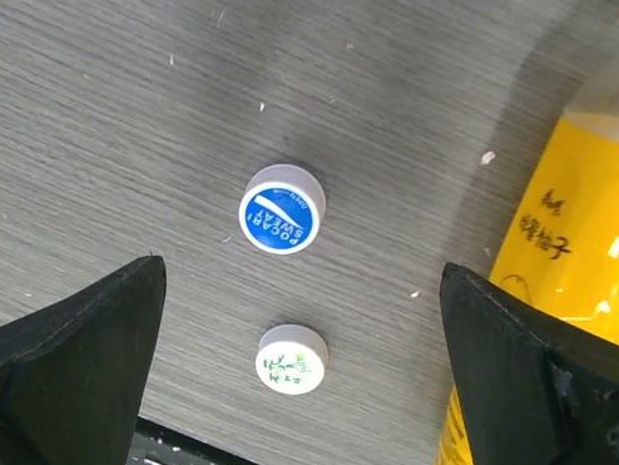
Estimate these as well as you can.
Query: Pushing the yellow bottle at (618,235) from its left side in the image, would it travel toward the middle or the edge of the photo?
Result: the edge
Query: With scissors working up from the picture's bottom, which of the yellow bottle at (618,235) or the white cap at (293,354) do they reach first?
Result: the white cap
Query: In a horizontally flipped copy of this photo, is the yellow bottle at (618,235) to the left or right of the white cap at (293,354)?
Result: left
